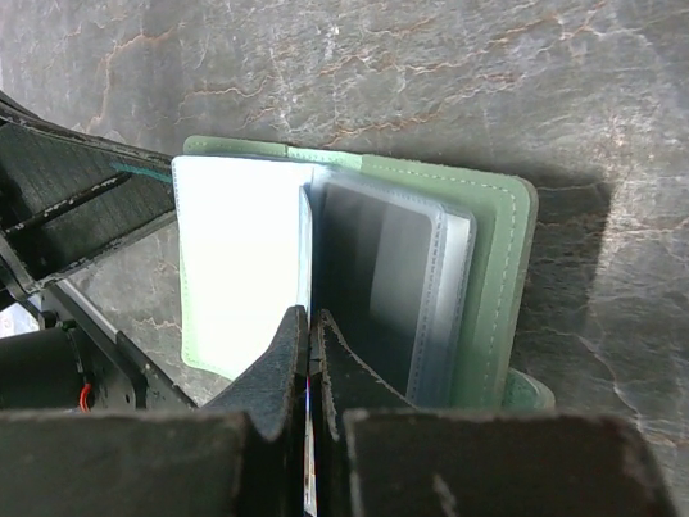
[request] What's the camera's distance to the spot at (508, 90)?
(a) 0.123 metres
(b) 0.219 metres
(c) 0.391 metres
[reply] a
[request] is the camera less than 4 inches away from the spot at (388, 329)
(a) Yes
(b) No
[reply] b
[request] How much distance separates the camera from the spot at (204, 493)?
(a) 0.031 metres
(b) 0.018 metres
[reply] a
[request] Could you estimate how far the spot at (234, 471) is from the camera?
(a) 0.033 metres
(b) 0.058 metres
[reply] a
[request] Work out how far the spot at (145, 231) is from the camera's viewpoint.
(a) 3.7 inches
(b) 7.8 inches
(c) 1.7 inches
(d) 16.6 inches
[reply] b
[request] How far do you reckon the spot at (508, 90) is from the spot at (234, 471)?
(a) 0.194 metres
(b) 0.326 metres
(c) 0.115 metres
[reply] c
